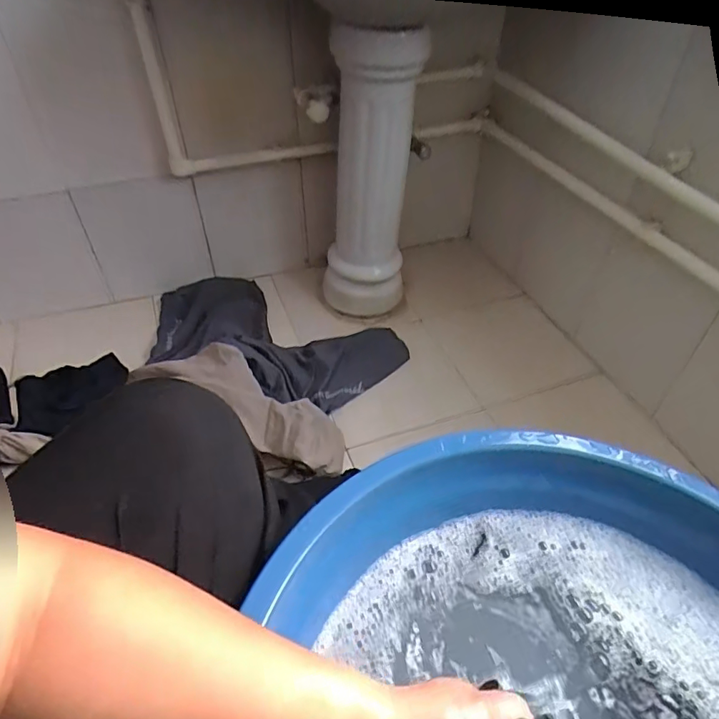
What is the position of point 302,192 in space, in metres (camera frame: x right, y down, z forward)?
(-0.139, -0.409, 1.260)

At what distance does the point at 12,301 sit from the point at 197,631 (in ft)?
4.09

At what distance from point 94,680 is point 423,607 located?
0.26m

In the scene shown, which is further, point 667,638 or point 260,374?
point 260,374

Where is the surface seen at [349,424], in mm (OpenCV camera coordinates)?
(-21, 134, 1063)

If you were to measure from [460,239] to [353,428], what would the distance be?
1.955ft

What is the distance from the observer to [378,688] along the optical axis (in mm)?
300

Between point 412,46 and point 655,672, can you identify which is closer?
point 655,672

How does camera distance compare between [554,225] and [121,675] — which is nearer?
[121,675]

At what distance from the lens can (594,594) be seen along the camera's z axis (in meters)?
0.45

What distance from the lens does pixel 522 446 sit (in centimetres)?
47.2

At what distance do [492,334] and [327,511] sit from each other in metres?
0.95

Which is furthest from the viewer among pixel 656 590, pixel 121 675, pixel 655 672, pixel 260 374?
pixel 260 374

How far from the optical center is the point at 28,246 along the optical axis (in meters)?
1.20

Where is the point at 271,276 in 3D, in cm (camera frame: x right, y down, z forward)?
(-21.5, -20.1, 125.4)

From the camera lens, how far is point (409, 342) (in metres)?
1.26

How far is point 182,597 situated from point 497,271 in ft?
3.83

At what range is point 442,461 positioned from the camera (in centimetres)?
46.6

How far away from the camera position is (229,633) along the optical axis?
0.29 meters

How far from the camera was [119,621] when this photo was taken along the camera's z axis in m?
0.27

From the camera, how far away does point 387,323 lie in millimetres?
1248

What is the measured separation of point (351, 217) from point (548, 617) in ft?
2.82

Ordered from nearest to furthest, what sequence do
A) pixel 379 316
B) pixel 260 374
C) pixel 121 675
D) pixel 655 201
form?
1. pixel 121 675
2. pixel 655 201
3. pixel 260 374
4. pixel 379 316
